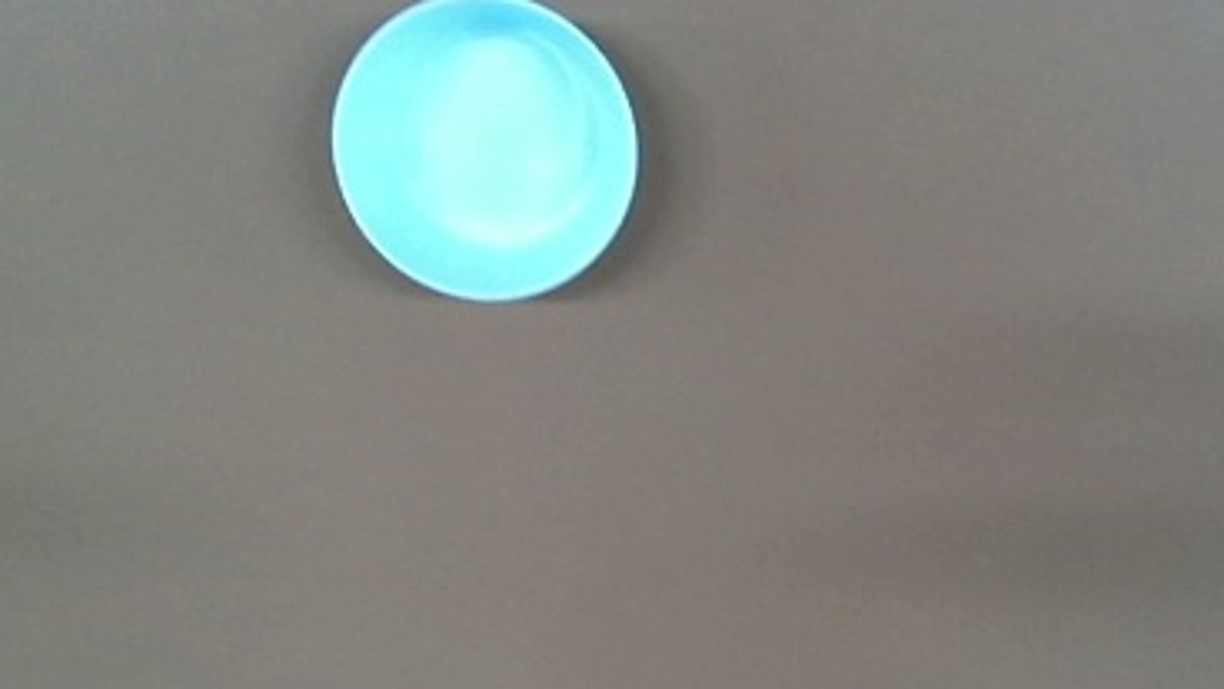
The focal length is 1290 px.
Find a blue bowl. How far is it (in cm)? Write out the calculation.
Pixel: (480, 148)
Opposite edges: (330, 146), (640, 146)
Size in pixels = 640 - 330 = 310 px
Actual size: about 12.2 cm
Distance from the camera = focal length * actual size / size in pixels = 1290 * 12.2 / 310 = 50.8 cm
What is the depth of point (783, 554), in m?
0.609
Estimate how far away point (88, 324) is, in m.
0.567
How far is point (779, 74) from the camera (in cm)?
54.2
